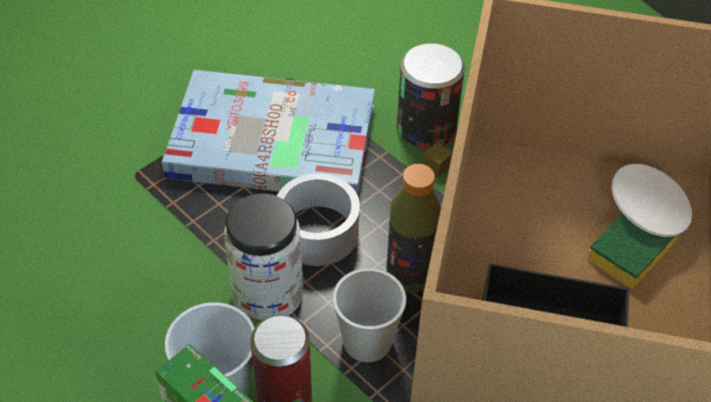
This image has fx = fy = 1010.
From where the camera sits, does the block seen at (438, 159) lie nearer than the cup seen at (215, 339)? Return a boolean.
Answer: False
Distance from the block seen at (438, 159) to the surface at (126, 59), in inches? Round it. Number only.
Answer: 17
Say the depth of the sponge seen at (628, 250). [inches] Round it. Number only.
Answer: 43
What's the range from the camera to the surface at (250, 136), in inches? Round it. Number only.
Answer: 47
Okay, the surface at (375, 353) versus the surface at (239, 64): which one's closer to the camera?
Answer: surface at (375, 353)
